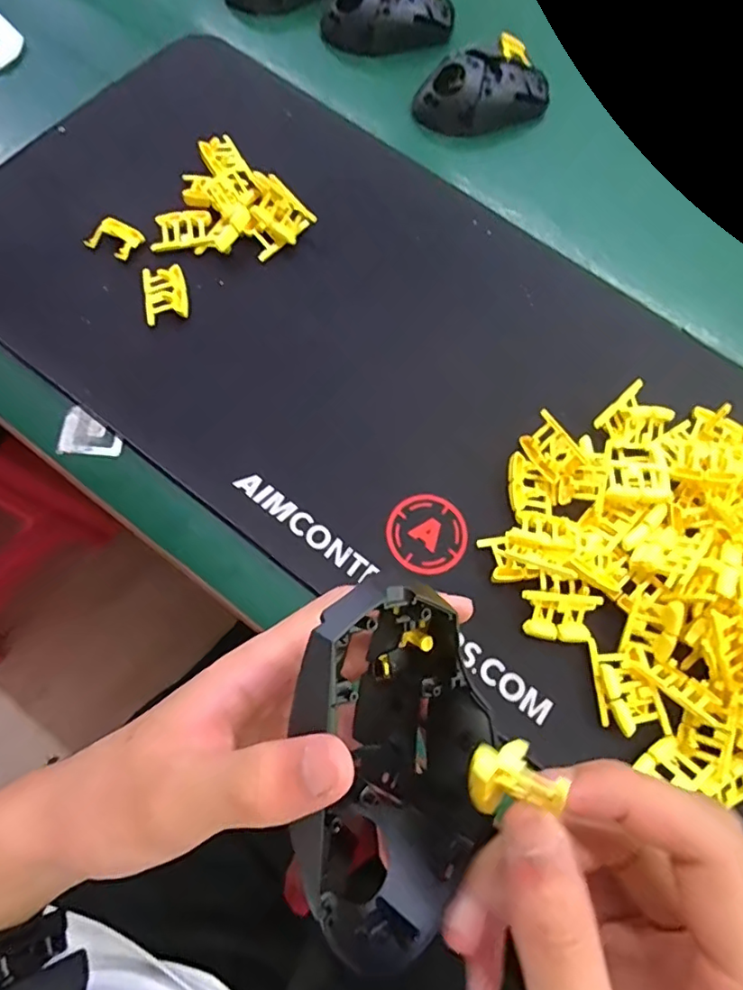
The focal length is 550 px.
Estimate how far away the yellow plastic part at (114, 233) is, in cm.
37.3
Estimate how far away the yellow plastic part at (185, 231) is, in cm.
37.8
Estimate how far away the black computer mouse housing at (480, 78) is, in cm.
45.0
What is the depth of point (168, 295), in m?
0.355
